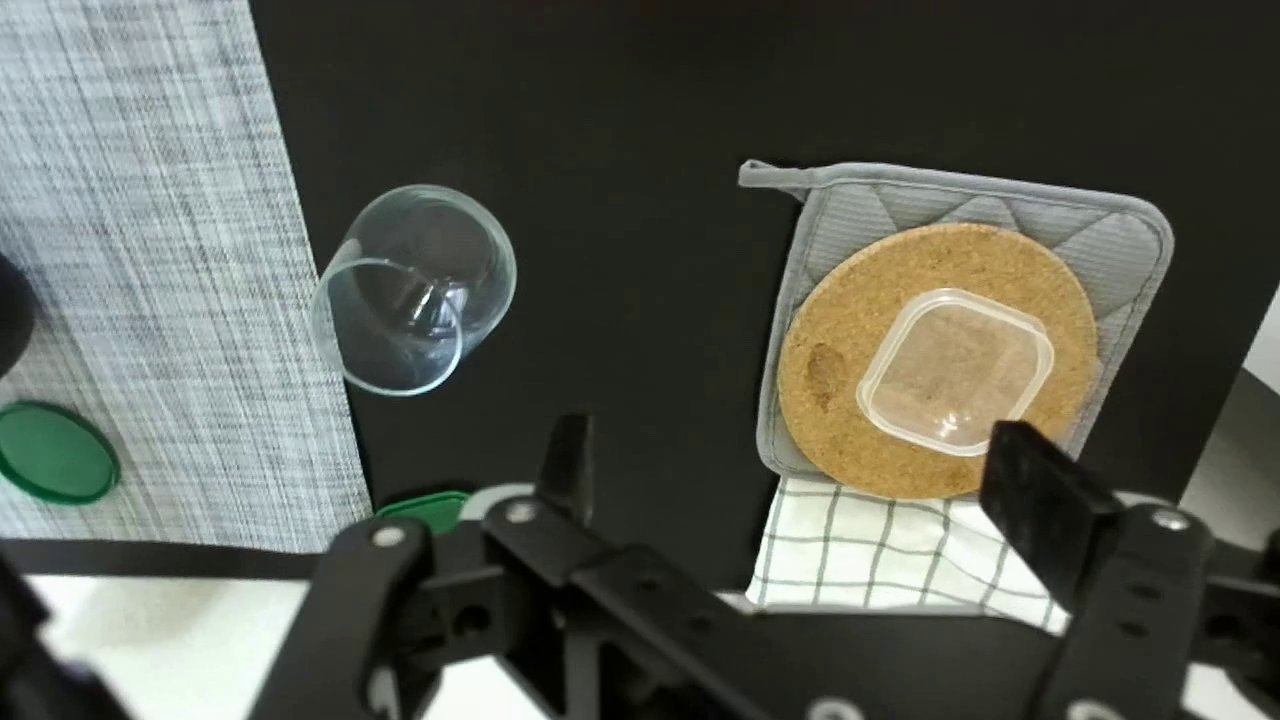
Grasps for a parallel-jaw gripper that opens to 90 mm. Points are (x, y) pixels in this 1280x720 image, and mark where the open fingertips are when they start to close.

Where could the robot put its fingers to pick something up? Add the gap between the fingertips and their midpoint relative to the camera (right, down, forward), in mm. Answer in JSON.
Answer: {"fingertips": [[316, 325], [472, 369]], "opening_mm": 87, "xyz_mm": [-138, -9, 407]}

